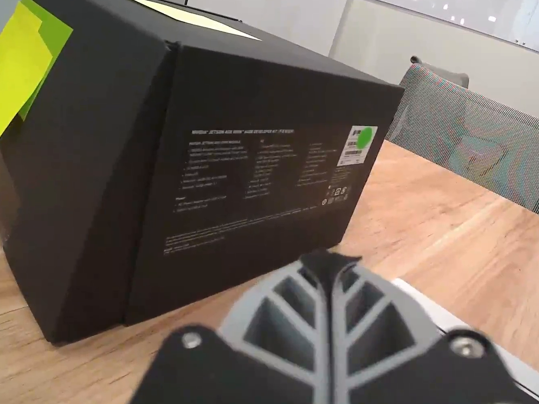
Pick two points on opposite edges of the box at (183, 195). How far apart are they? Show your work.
True span ≈ 25.0 cm
Endpoints: (4, 132), (328, 246)
Span in the image = √((328 − 4)² + (246 − 132)²) = 343 px
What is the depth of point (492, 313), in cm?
33.9
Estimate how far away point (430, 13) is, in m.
2.555
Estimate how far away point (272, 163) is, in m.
0.231
